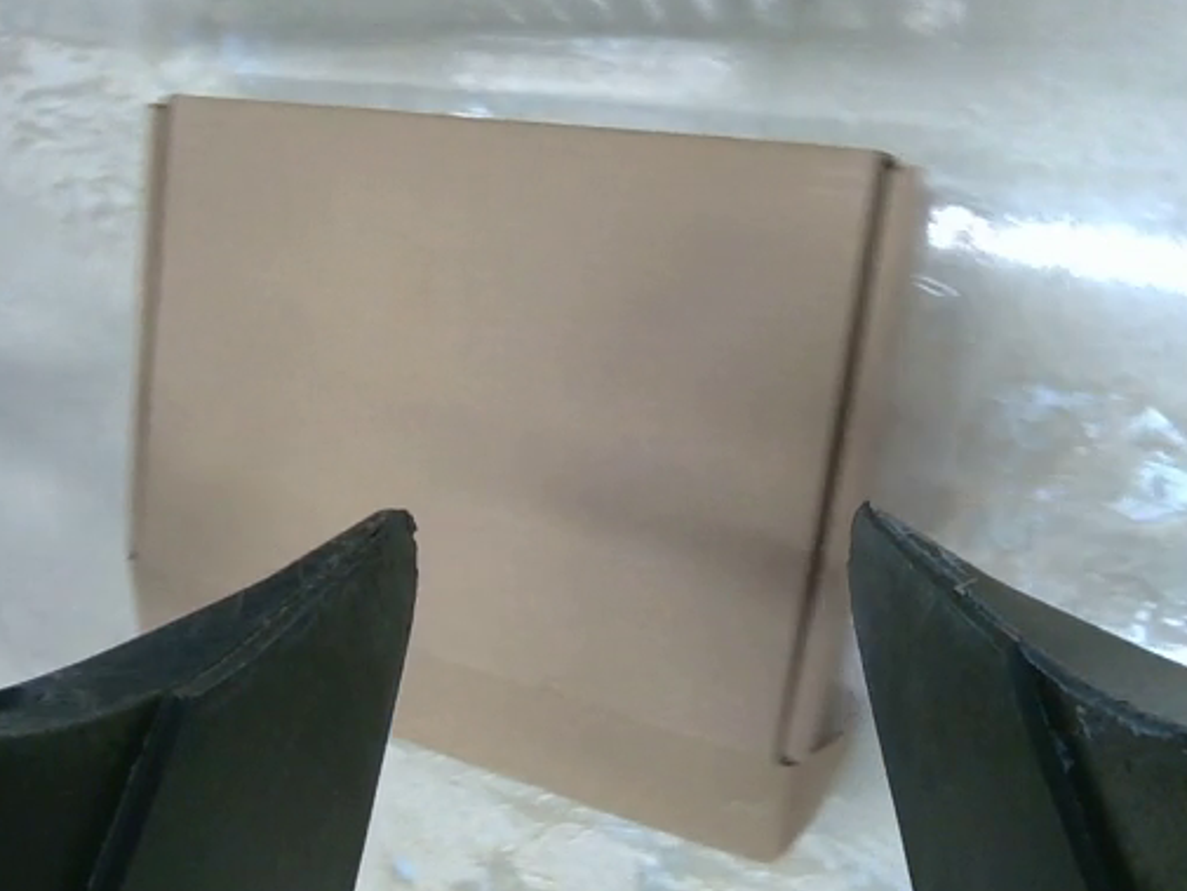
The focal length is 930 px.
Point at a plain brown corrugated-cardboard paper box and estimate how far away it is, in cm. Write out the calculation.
Position in the image: (595, 351)
Edges: (488, 766), (542, 126)
Size in pixels = √((542 − 488)² + (766 − 126)²) = 642 px
Actual size ≈ 15.8 cm
Depth = focal length × actual size ÷ size in pixels = 930 × 15.8 ÷ 642 = 22.9 cm
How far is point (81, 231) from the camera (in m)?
0.307
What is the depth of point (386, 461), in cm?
23.2
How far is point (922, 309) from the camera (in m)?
0.213
